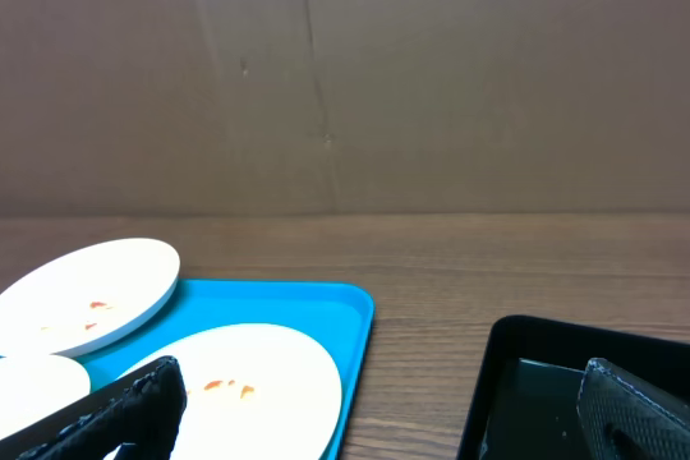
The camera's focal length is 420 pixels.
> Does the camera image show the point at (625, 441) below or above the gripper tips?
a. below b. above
a.
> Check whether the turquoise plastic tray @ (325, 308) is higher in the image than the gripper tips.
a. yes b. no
a.
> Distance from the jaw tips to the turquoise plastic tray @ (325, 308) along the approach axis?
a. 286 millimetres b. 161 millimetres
a.
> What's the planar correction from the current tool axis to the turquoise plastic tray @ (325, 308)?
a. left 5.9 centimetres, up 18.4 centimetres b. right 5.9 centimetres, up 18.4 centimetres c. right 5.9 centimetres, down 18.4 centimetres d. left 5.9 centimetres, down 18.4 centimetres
d.
